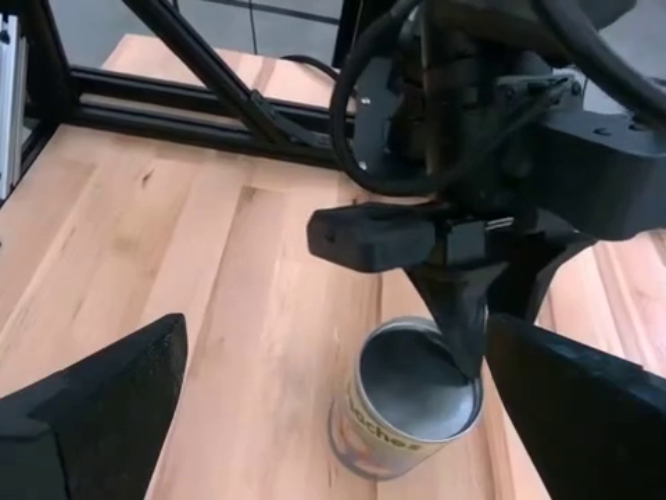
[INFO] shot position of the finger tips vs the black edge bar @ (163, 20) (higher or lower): lower
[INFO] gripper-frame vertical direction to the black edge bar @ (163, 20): up
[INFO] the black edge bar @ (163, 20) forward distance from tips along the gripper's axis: 12.2 inches
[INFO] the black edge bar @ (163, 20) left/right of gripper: left
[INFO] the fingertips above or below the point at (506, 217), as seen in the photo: below
